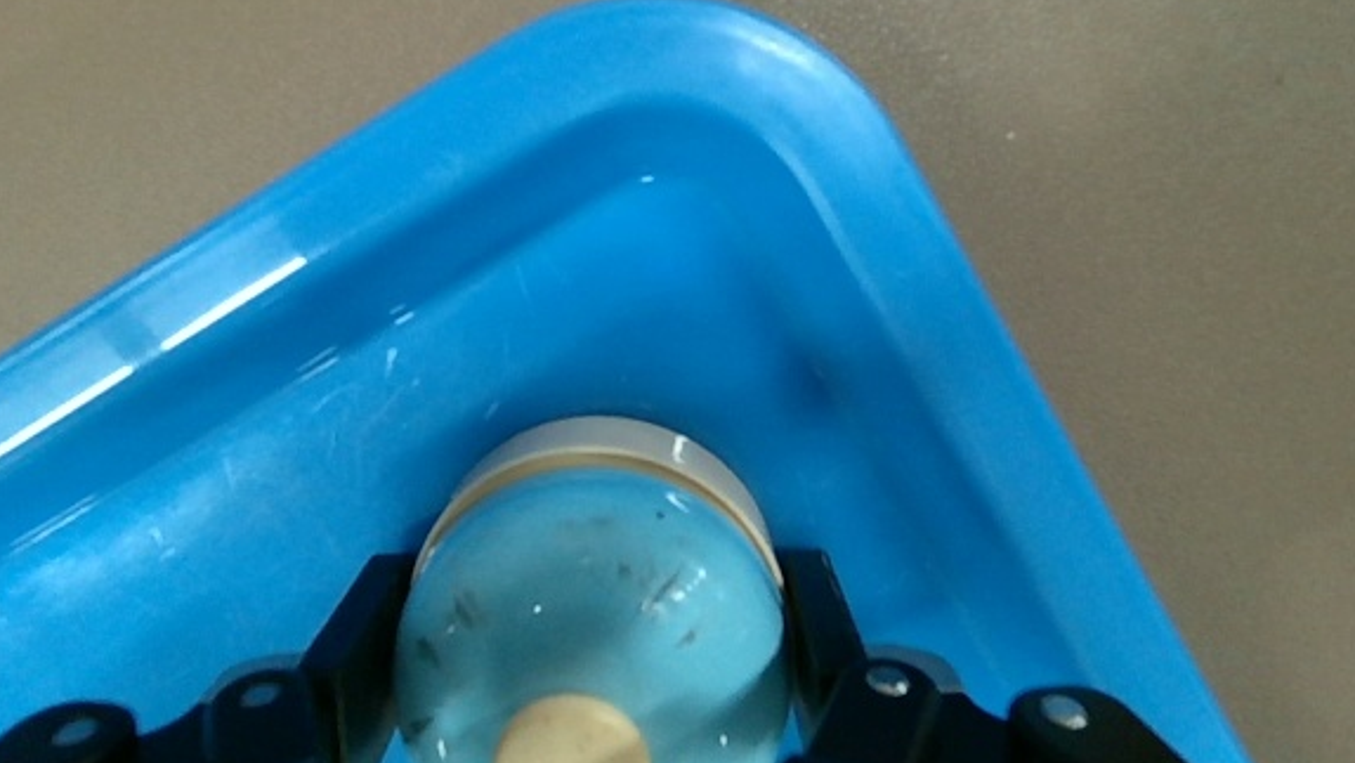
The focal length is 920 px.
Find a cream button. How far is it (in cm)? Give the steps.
Location: (570, 759)
Edge pixels: (496, 757), (647, 757)
Span in the image = 647 - 496 = 151 px
Physical span: about 1.9 cm
Distance from the camera = focal length * physical span / span in the image = 920 * 1.9 / 151 = 11.6 cm
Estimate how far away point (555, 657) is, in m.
0.118
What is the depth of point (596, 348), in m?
0.149
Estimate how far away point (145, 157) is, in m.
0.152
